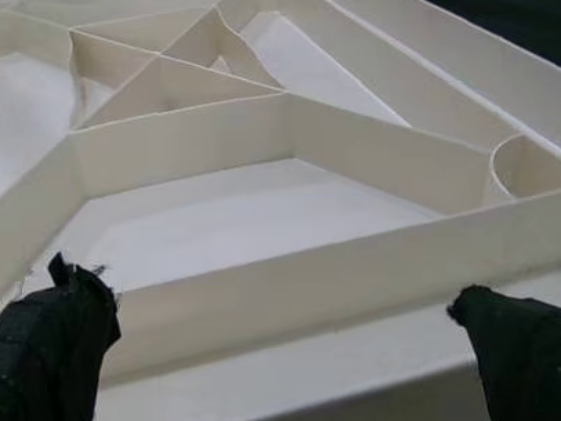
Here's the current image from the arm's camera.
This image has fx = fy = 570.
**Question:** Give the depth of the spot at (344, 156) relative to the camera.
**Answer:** ~24 centimeters.

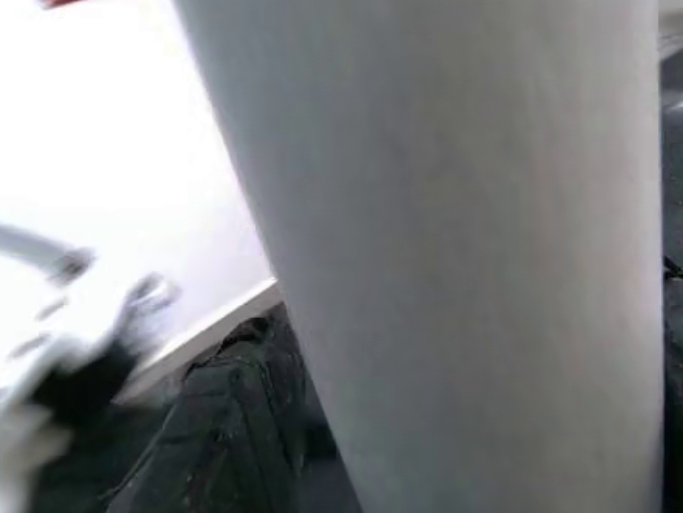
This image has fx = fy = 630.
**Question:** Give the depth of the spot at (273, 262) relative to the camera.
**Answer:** ~6 centimeters.

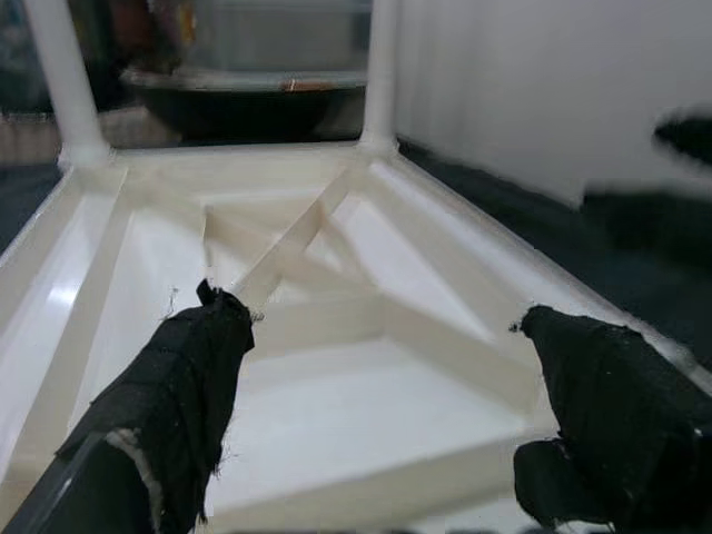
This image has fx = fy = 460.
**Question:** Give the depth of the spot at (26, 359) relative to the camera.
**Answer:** ~20 centimeters.

